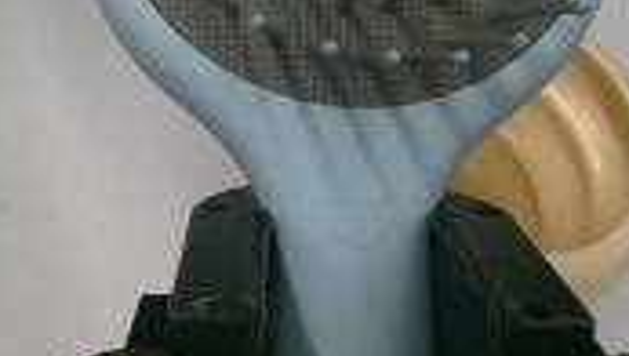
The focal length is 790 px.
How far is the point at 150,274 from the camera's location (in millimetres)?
287

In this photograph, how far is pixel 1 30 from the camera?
1.018ft

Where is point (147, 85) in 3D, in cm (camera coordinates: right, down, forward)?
(-6.8, -3.7, 31.7)

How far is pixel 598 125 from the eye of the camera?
25.7 cm

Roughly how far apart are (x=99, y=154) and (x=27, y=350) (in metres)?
0.08

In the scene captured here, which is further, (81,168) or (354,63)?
(81,168)

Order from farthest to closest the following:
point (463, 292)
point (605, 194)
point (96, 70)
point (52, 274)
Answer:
point (96, 70) > point (52, 274) > point (605, 194) > point (463, 292)

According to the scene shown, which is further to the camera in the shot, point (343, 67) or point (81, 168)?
point (81, 168)

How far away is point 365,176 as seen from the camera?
0.09 m

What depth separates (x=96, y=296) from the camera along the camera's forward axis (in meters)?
0.28

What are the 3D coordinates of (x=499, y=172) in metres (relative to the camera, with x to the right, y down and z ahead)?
(0.064, -0.002, 0.281)

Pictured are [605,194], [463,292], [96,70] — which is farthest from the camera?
[96,70]

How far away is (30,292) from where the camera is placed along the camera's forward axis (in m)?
0.27

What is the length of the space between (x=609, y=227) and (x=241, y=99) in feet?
0.58

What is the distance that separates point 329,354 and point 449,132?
1.06 inches

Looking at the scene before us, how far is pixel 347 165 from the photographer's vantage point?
0.08m

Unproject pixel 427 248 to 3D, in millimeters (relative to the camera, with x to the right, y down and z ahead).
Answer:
(12, 8, 87)

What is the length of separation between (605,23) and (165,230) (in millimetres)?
238

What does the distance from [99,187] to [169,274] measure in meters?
0.04

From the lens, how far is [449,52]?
0.280 feet

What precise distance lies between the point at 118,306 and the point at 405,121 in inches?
8.53

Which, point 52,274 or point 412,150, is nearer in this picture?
point 412,150

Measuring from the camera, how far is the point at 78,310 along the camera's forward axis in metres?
0.28
